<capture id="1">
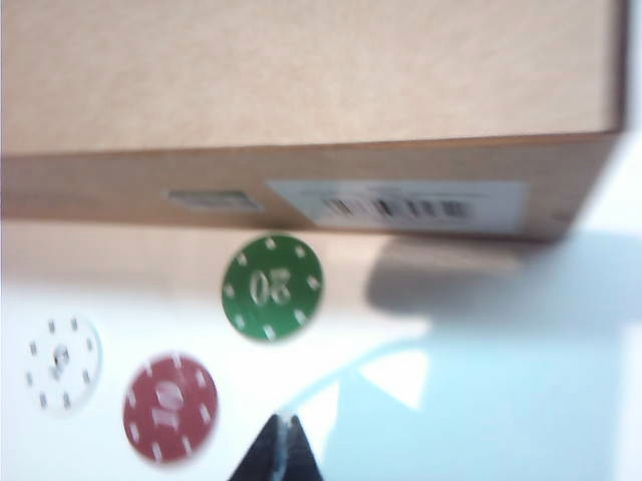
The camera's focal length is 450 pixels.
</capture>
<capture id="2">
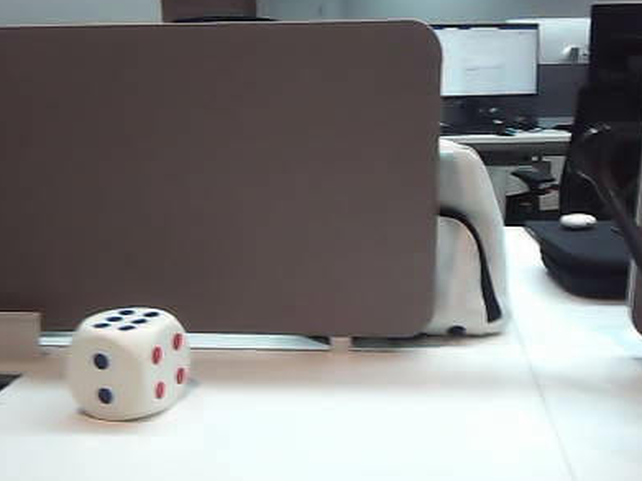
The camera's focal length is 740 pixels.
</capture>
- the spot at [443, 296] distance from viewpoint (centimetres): 81.8
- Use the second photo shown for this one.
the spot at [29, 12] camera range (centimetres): 219.9
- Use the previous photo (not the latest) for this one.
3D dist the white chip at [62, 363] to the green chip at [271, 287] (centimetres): 9.5
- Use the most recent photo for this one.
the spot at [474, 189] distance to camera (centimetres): 81.4
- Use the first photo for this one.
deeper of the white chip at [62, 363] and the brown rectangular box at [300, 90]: white chip
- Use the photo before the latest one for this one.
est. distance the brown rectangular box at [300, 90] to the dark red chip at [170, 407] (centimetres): 12.3
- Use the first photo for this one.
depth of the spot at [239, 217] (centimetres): 15.1
